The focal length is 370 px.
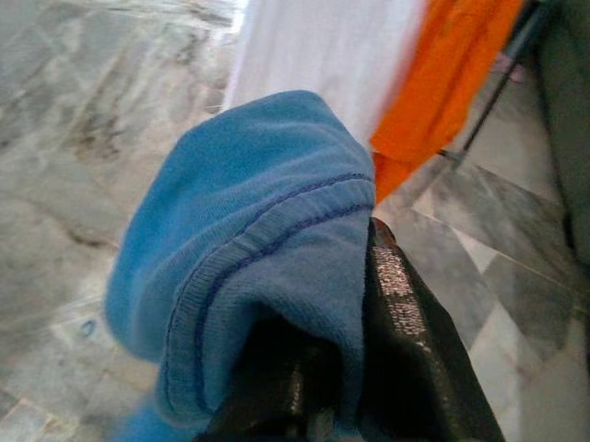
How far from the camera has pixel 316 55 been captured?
0.598 m

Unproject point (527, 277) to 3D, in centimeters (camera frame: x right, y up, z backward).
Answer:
(61.2, -16.0, -98.8)

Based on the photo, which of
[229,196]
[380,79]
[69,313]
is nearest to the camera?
[229,196]

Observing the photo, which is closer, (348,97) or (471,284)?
(348,97)

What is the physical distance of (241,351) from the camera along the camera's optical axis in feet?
0.201

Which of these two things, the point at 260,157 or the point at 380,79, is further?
the point at 380,79

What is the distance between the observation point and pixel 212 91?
1.194m

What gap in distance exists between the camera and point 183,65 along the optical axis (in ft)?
4.069

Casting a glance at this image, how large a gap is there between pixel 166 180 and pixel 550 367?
104.8 cm

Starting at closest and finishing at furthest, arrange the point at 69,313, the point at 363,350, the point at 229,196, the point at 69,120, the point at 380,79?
1. the point at 363,350
2. the point at 229,196
3. the point at 380,79
4. the point at 69,313
5. the point at 69,120

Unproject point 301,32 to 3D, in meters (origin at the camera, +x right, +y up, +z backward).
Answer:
(0.008, 0.304, -0.613)

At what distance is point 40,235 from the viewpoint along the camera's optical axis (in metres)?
0.831

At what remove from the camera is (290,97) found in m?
0.112

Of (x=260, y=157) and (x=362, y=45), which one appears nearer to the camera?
(x=260, y=157)

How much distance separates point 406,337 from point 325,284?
0.048 ft

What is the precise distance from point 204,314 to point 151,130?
1.095 meters

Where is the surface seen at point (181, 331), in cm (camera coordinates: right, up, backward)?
(-2.0, -1.9, -6.3)

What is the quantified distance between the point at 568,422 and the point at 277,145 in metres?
1.039

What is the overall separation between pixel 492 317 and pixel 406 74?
26.86 inches

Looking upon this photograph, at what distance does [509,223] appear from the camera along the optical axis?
1.090 meters

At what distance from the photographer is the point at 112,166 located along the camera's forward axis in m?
0.957

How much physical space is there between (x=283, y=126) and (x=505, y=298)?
1.021m

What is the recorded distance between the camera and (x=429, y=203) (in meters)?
1.078
